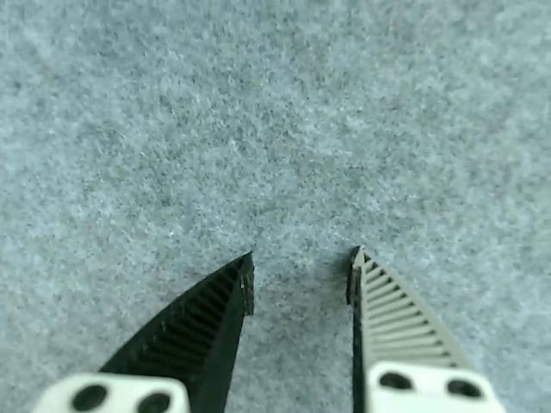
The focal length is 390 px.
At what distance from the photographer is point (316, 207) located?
0.153 metres

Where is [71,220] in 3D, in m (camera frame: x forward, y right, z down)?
(0.165, -0.085, 0.006)

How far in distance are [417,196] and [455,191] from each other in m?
0.014

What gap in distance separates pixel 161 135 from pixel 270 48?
0.054 m

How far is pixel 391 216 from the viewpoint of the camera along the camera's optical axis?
0.150 m

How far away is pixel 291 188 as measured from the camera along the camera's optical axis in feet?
0.500

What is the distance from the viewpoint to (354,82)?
0.142 m

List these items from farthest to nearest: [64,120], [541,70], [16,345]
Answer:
[16,345], [64,120], [541,70]

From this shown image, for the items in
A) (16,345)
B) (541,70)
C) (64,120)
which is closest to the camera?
(541,70)

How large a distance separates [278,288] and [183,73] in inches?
3.66

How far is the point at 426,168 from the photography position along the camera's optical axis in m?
0.145

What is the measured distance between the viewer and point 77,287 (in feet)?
0.558

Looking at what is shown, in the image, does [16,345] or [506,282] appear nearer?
[506,282]

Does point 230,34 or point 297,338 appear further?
point 297,338

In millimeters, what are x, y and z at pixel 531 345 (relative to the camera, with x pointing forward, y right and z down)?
(153, 101, 55)

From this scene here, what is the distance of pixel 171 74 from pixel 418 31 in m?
0.091

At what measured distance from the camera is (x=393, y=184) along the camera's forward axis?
5.81 inches

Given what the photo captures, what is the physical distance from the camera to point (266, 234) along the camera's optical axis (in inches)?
6.18

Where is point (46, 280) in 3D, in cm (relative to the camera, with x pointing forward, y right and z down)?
(17.1, -10.0, 3.3)

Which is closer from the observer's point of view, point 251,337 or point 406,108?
point 406,108

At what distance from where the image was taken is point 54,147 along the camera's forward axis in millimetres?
160

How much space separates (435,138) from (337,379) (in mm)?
107
